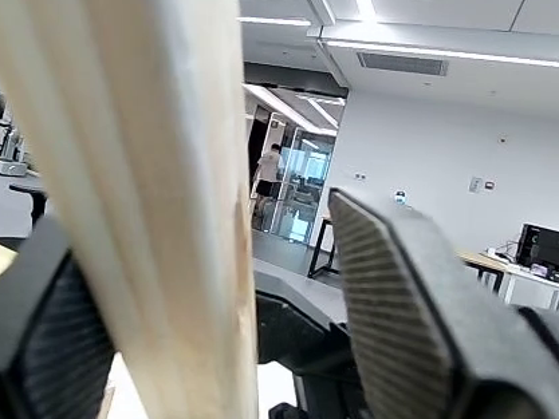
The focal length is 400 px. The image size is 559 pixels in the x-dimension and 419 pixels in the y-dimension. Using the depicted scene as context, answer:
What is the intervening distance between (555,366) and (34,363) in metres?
0.064

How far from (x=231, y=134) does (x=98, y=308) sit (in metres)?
0.037

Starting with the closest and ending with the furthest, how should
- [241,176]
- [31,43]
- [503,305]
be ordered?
[31,43] < [503,305] < [241,176]

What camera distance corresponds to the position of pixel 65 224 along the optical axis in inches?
2.20

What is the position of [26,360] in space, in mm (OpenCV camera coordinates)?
(-32, 19, 49)

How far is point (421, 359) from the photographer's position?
0.060 metres

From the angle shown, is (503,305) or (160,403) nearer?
(503,305)

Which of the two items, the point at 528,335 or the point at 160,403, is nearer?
the point at 528,335

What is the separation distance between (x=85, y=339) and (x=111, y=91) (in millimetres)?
41

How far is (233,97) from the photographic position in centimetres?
7.1

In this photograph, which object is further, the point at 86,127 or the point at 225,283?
the point at 225,283

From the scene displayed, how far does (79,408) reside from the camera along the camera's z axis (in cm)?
6.1

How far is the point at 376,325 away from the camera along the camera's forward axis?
0.243 feet

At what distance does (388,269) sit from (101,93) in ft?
0.167

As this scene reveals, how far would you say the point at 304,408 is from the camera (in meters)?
0.180

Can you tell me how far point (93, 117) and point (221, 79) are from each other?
2.1 centimetres

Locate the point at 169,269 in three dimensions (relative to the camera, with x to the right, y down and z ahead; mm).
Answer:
(-17, 9, 61)

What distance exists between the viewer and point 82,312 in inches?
2.46

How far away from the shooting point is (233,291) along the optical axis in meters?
0.075

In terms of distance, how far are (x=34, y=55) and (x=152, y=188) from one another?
20mm

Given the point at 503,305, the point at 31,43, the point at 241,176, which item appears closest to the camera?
the point at 31,43

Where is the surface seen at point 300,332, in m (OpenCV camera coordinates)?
(0.008, 0.050, 0.171)

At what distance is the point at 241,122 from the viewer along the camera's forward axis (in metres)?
0.084
